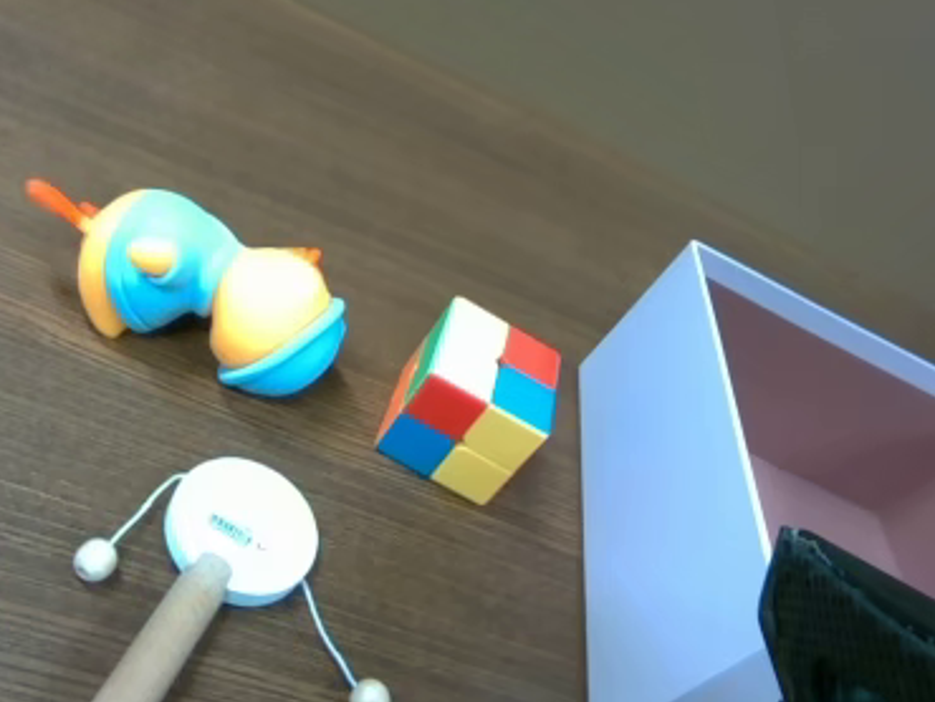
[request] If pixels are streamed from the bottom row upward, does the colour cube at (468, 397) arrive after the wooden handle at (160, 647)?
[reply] Yes.
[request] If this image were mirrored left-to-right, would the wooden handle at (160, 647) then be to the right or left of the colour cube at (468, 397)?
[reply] Right.
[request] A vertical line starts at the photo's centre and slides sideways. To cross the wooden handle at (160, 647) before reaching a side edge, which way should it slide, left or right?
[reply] Left.
